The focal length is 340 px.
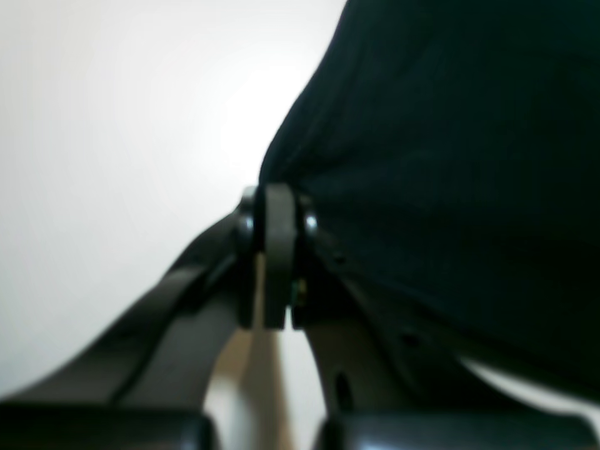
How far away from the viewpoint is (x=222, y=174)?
143 mm

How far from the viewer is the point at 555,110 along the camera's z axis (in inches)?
7.05

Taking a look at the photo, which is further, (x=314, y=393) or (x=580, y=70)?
(x=580, y=70)

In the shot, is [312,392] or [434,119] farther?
[434,119]

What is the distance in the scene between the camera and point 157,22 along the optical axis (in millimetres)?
156

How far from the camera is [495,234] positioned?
0.16m

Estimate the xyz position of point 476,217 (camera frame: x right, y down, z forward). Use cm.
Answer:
(7.7, -0.3, 15.8)

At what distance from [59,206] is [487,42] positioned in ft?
0.71

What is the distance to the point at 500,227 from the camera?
15.9 cm

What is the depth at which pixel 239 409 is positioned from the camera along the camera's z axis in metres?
0.12

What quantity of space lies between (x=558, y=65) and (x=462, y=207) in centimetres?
9.9

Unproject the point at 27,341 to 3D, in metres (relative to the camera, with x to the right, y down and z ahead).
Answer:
(-0.101, 0.043, 0.116)

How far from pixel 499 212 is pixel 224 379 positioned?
138 mm

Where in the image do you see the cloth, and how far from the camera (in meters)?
(485, 156), 0.168 meters

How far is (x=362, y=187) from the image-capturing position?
0.494 feet

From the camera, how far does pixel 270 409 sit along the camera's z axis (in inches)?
4.86

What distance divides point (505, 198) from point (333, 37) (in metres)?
0.11
